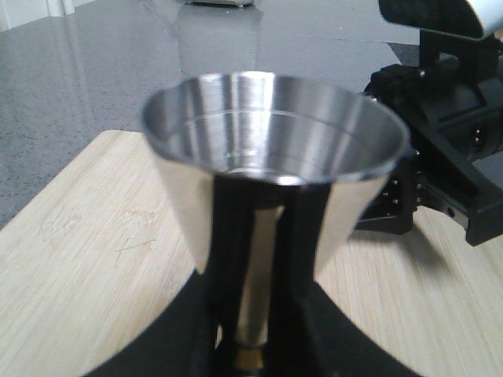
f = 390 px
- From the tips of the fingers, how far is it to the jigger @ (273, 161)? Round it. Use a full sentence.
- The gap from the gripper tips to the jigger @ (273, 161) is around 4 cm.
